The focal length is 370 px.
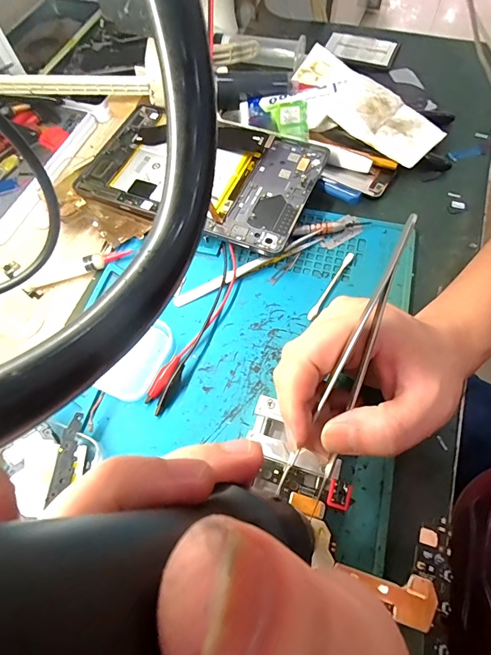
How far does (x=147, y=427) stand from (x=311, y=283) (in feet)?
0.55

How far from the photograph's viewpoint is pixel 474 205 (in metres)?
0.33

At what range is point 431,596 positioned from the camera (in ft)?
0.61

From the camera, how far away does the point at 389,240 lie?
1.048 feet

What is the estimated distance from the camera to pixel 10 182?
1.219 ft

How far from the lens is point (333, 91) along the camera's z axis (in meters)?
0.36

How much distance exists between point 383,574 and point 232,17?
58.8cm

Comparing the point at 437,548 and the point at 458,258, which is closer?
the point at 437,548

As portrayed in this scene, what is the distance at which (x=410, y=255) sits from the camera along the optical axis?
0.31 metres

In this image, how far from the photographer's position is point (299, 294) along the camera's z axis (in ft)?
0.98

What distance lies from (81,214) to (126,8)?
0.919ft

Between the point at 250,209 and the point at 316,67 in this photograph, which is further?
the point at 316,67

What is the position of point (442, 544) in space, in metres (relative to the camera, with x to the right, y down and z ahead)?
(0.104, 0.114, 0.196)

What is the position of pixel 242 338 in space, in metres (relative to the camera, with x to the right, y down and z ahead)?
(-0.003, 0.008, 0.286)

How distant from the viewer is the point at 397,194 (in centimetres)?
34.0

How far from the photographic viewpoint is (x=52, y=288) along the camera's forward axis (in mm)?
319

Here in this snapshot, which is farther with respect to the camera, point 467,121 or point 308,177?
point 467,121

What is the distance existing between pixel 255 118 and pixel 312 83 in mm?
87

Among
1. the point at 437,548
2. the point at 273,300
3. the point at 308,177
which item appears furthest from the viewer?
the point at 308,177

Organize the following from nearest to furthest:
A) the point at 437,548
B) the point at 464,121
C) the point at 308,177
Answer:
1. the point at 437,548
2. the point at 308,177
3. the point at 464,121

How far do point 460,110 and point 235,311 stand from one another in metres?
0.32

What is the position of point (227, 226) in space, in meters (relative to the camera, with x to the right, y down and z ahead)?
(-0.016, -0.085, 0.314)

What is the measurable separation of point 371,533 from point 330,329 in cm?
13.6
